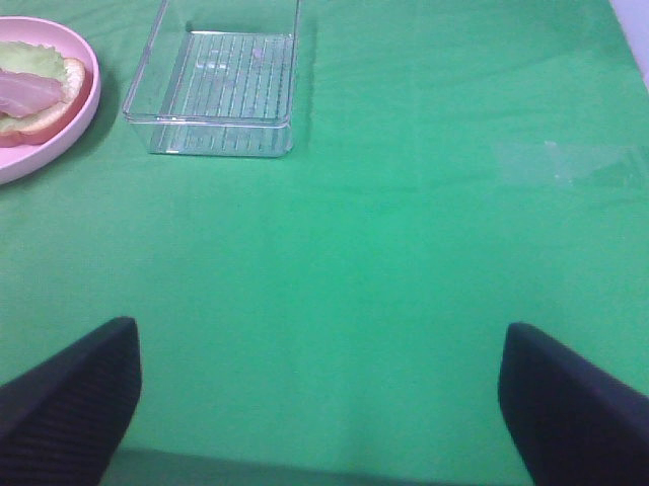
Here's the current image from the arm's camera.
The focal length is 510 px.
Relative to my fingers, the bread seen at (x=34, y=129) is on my left.
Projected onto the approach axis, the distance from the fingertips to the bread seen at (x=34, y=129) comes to 12.7 in.
